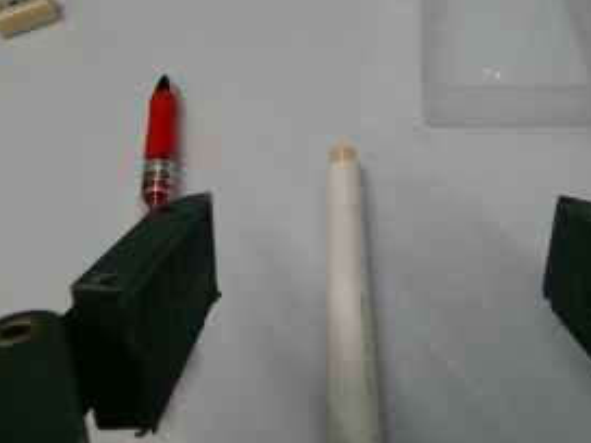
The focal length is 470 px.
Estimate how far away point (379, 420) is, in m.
0.122
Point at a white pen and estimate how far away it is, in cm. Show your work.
Pixel: (353, 285)
Edge pixels: (329, 297), (370, 297)
Size in pixels = 370 - 329 = 41 px
Physical size ≈ 1.2 cm
Depth = focal length × physical size / size in pixels = 470 × 1.2 / 41 = 13.8 cm
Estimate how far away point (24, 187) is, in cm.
19.4
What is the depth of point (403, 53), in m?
0.217
